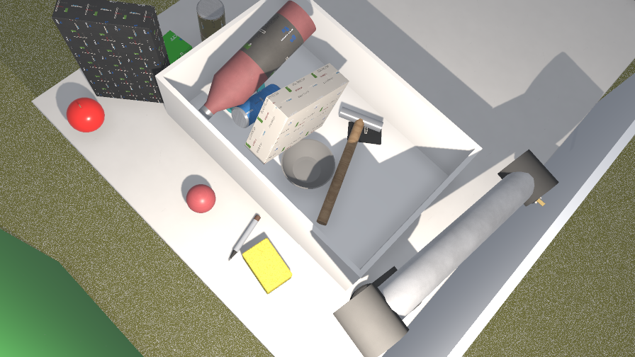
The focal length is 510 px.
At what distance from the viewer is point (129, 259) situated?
6.512 ft

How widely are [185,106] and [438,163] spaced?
2.027 feet

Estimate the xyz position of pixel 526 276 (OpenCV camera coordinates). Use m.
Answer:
(0.885, 0.416, 2.150)

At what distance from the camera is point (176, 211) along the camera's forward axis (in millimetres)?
1150

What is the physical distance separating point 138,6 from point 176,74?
171mm

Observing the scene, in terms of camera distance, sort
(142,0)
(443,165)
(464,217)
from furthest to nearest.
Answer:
(142,0) → (443,165) → (464,217)

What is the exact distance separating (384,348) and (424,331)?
2.122 feet

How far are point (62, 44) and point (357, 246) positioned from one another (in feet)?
6.031

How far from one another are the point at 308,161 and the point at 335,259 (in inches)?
11.69

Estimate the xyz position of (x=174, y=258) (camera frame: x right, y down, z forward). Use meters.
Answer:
(-0.565, 0.316, 2.007)

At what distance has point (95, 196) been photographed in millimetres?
2058

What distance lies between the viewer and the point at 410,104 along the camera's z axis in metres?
1.170

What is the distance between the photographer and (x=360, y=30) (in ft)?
4.551

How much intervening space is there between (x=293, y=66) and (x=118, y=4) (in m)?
0.469

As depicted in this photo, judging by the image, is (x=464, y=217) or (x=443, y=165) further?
(x=443, y=165)

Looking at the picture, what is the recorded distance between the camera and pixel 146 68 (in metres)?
1.099

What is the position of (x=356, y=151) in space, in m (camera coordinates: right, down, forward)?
(0.097, -0.066, 1.252)

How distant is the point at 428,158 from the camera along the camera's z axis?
4.162ft

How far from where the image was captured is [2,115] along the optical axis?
2.135 m

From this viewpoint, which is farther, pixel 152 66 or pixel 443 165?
pixel 443 165

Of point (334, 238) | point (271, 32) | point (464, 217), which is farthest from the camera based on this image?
point (334, 238)

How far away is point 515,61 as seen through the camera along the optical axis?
141.2 centimetres

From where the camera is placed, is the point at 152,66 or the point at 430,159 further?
the point at 430,159
